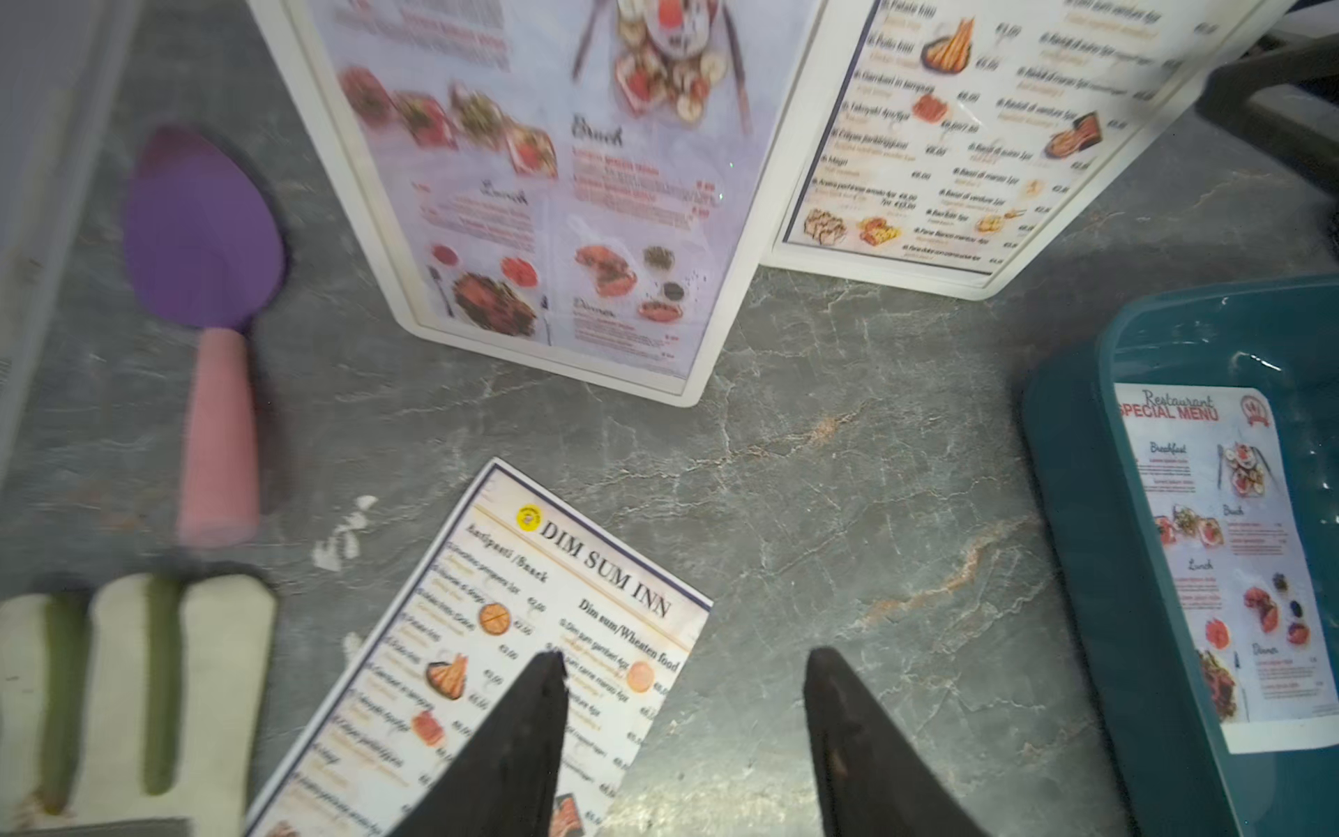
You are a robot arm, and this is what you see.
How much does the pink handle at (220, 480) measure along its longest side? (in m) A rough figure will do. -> approximately 0.10 meters
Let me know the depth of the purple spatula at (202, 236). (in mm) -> approximately 250 millimeters
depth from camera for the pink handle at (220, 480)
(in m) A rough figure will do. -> approximately 0.21 meters
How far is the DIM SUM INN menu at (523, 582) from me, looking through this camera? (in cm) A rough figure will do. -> approximately 24 centimeters
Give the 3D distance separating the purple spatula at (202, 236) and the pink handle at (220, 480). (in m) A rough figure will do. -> approximately 0.13 meters
